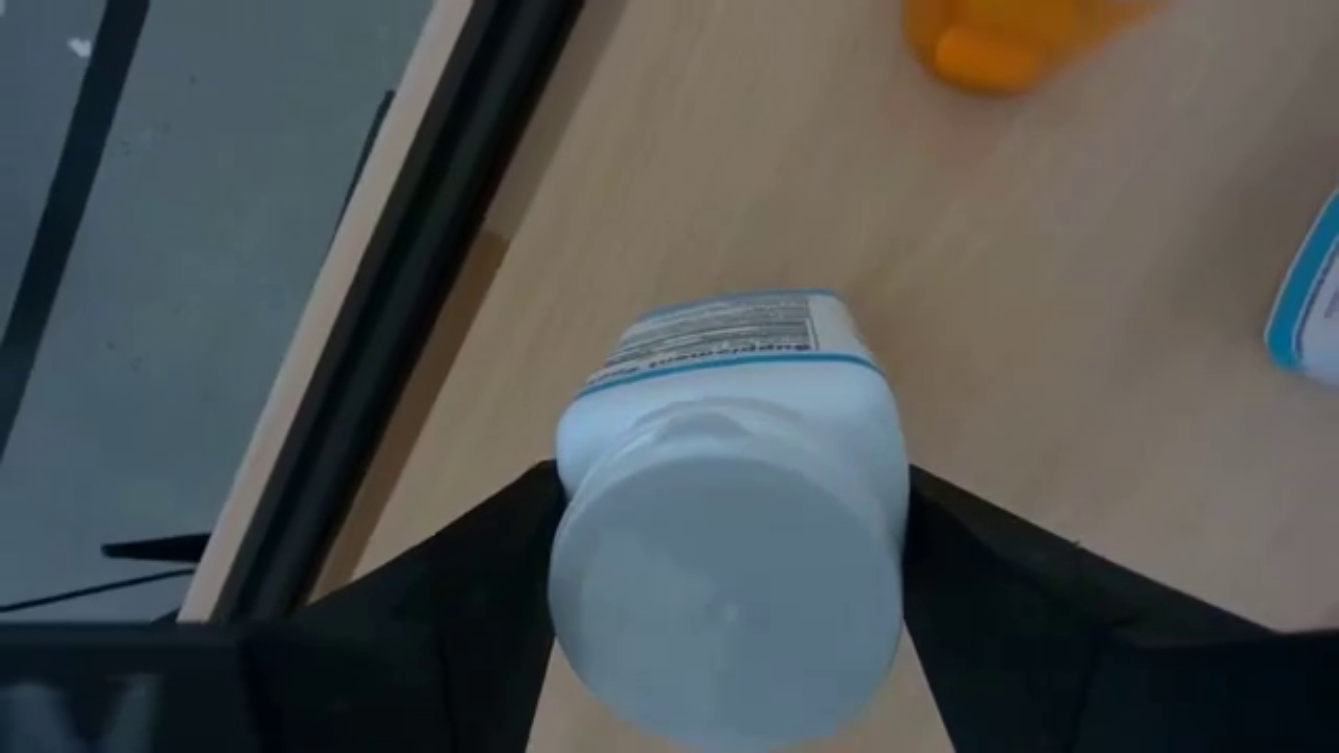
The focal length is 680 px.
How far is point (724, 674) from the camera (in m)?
0.08
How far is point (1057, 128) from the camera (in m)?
0.13
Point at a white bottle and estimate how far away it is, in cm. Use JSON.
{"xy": [727, 572], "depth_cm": 7.5}
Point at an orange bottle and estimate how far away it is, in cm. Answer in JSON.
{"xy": [992, 42], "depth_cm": 12.4}
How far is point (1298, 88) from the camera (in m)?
0.13
